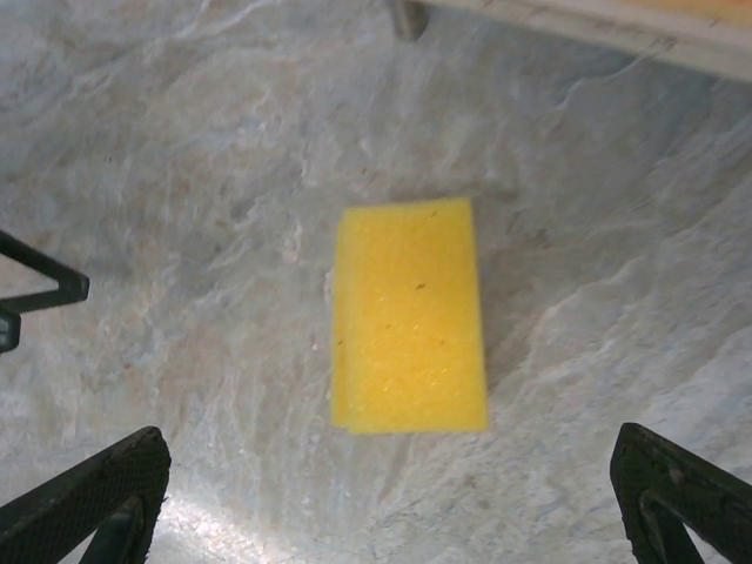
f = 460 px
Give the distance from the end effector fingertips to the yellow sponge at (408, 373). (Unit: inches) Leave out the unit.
4.9

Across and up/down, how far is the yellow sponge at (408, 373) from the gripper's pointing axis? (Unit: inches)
0.4 right and 2.4 down

